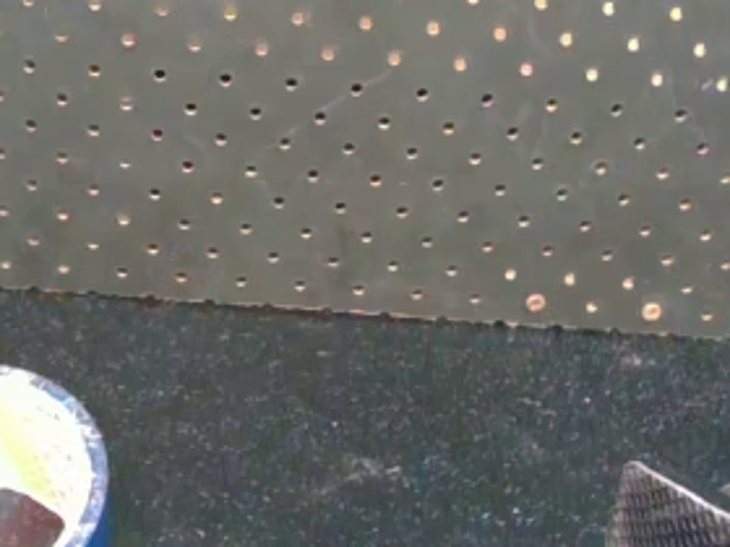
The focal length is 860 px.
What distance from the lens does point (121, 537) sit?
0.881 ft

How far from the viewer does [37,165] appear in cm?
33.6

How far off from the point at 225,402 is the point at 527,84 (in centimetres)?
16.9

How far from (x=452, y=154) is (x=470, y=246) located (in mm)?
43

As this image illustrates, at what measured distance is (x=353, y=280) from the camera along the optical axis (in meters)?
0.378

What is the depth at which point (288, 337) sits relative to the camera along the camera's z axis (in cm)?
36.6

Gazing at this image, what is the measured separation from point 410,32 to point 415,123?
0.037m

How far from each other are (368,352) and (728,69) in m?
0.177

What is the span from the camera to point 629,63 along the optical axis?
0.342m

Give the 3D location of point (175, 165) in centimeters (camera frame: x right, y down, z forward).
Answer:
(-7.8, -4.4, 34.2)

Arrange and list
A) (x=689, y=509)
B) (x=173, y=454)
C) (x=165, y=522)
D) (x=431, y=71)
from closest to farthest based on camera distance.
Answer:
1. (x=689, y=509)
2. (x=165, y=522)
3. (x=173, y=454)
4. (x=431, y=71)

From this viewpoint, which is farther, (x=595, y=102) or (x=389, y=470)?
(x=595, y=102)

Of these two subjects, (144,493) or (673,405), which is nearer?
(144,493)

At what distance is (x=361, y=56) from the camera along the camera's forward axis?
32.7cm

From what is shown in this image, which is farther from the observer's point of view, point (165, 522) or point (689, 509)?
point (165, 522)

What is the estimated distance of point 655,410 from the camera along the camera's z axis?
367 millimetres

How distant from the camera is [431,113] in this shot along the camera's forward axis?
342mm

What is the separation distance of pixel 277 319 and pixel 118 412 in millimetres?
88

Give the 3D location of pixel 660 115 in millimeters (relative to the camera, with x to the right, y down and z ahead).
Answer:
(113, -62, 354)

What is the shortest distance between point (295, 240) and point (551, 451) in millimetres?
129

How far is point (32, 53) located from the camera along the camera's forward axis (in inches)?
12.30

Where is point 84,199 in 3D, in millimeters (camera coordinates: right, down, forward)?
(-118, -31, 346)

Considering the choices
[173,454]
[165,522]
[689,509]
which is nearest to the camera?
[689,509]
